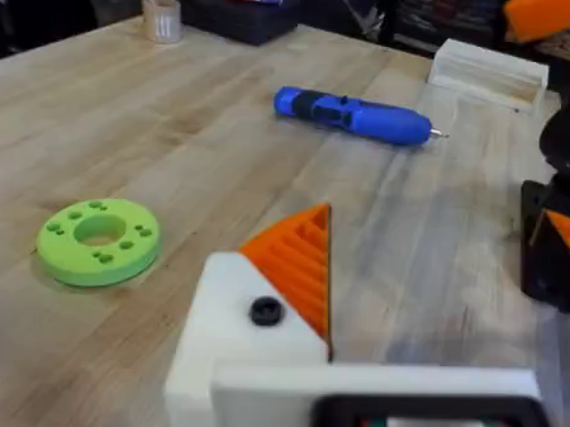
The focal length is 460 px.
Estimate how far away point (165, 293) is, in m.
0.363
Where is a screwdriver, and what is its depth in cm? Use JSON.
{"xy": [354, 114], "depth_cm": 59.3}
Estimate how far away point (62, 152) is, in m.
0.491
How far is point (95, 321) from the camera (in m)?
0.334
